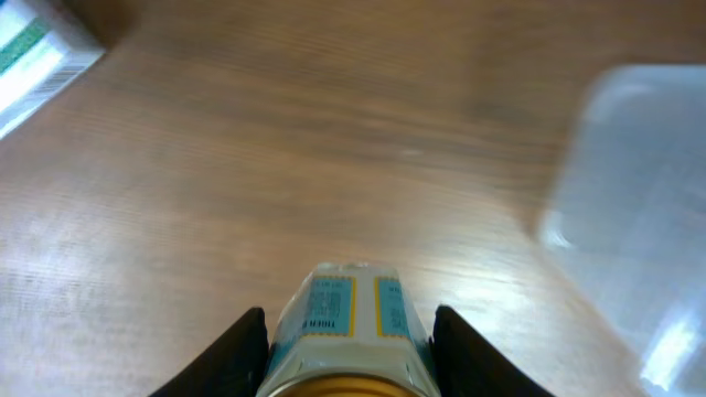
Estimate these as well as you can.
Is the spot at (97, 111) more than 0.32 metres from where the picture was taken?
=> No
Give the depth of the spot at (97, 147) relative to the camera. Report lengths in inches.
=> Around 6.9 inches
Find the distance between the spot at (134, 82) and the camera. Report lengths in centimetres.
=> Around 16.5 centimetres
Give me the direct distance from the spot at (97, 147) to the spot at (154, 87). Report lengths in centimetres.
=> Around 4.3 centimetres
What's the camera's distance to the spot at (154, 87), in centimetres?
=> Around 16.7 centimetres
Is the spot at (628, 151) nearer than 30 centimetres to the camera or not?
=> Yes
